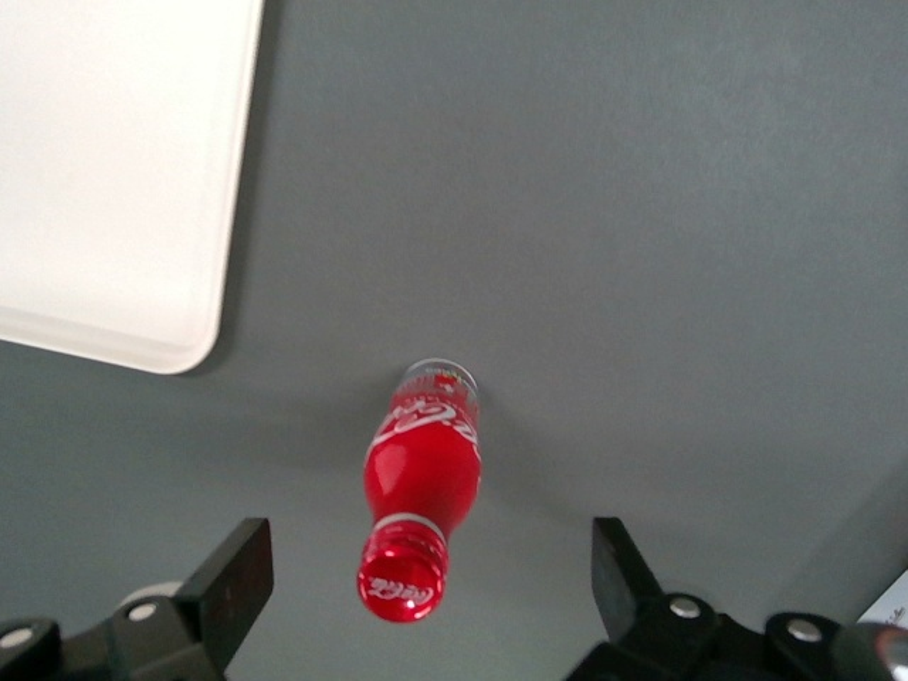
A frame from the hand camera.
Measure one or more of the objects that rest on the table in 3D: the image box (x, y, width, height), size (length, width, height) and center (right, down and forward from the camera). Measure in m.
- red coca-cola bottle: [358, 359, 123, 264], [0.044, 0.039, 0.188], [-0.012, 0.044, 0.254] m

